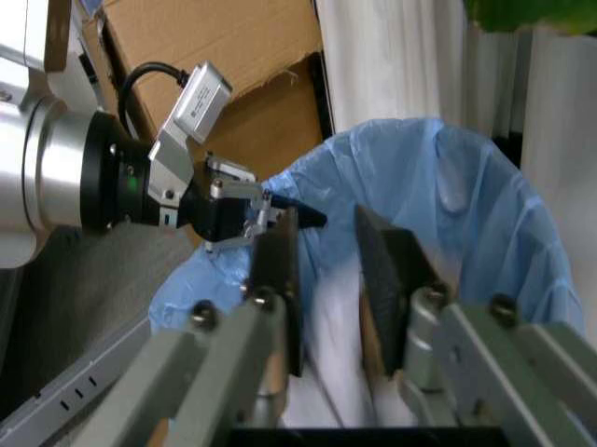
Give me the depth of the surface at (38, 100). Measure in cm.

Its depth is about 19.0 centimeters.

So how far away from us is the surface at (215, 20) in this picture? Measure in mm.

It's roughly 499 millimeters from the lens.

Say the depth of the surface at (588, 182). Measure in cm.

About 29.0 centimeters from the camera.

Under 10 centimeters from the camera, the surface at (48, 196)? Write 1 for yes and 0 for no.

0

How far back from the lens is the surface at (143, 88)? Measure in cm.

About 47.0 centimeters.

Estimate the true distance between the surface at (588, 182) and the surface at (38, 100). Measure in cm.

The distance is about 46.2 centimeters.

